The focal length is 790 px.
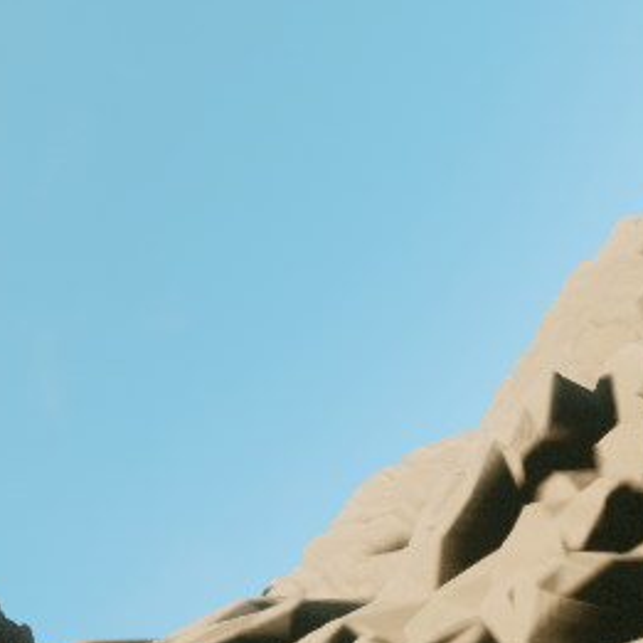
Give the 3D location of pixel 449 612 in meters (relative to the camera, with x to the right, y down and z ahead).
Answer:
(1.94, 4.41, 11.75)

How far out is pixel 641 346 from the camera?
1422 cm

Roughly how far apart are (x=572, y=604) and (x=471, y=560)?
3018 mm

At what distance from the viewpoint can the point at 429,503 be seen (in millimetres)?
14347

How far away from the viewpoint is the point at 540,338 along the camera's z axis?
25.8 metres

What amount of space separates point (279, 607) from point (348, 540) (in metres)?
13.6

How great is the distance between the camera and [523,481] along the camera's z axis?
1339cm

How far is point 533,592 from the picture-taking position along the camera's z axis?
10469mm

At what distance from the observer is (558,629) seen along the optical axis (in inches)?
398

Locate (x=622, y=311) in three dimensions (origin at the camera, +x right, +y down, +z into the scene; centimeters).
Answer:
(767, -18, 2007)

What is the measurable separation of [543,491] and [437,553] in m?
2.07

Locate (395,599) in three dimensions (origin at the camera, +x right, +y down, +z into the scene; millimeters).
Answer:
(1294, 4867, 13527)

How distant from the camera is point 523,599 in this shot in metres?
10.4

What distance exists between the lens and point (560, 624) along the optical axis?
10139 mm

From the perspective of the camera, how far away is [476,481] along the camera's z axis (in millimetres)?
13470
